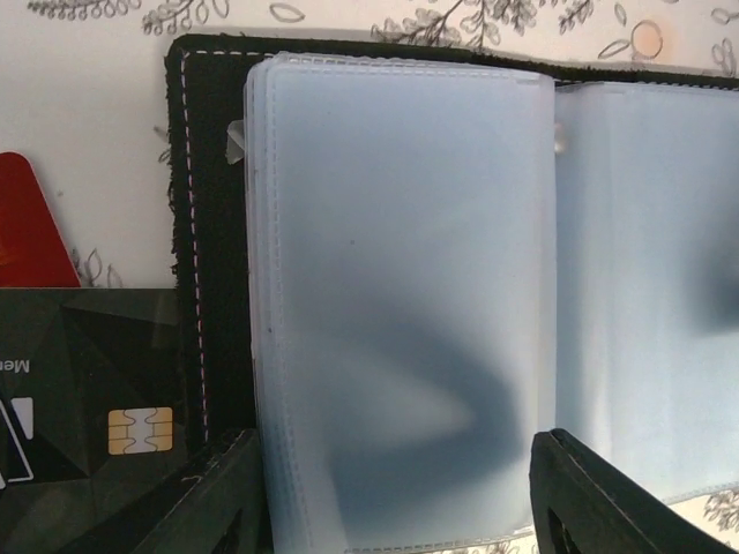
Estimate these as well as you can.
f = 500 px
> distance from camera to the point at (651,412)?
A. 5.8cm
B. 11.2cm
B. 11.2cm
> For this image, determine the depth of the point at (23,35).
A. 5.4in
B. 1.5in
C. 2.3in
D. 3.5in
D. 3.5in
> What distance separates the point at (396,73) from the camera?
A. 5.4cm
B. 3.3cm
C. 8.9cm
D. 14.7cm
C. 8.9cm
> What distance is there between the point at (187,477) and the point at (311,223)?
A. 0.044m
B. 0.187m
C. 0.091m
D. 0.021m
A. 0.044m
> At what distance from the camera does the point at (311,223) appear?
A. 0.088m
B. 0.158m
A. 0.088m
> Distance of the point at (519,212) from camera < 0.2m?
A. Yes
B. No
A. Yes
